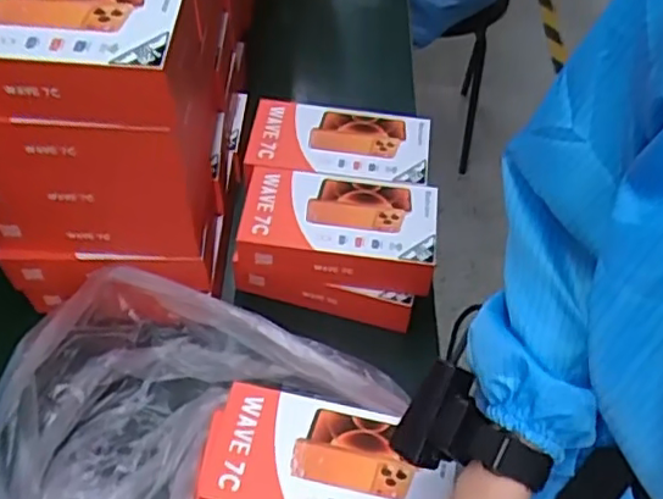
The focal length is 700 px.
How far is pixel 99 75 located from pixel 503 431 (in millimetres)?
339

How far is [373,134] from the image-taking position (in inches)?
28.71

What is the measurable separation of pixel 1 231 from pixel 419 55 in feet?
3.68

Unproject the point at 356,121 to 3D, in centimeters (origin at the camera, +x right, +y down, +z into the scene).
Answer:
(2.6, -13.5, 73.7)

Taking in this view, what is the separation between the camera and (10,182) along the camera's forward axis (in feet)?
1.80

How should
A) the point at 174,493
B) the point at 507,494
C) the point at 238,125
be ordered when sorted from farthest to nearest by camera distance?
the point at 238,125
the point at 174,493
the point at 507,494

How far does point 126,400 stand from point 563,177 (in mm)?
453

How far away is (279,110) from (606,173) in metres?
0.42

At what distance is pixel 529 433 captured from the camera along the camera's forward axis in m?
0.43

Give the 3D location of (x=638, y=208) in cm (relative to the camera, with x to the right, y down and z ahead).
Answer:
(13.6, -1.8, 31.1)

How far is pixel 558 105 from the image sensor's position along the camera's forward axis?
0.41 meters

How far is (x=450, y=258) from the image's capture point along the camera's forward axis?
1682mm

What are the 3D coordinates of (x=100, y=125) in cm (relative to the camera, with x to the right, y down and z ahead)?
(-16.0, -8.6, 48.8)

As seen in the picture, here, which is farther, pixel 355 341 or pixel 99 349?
pixel 355 341

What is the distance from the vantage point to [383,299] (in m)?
0.69

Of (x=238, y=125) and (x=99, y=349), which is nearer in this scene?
(x=99, y=349)

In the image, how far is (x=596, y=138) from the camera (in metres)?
0.40

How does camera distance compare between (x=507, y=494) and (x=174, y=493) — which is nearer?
(x=507, y=494)

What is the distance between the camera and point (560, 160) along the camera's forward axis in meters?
0.42

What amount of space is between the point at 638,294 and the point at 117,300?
0.48 meters

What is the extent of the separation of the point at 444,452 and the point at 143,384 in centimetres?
33.2

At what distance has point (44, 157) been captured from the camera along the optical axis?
1.712ft

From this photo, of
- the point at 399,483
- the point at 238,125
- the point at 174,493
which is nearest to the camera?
the point at 399,483
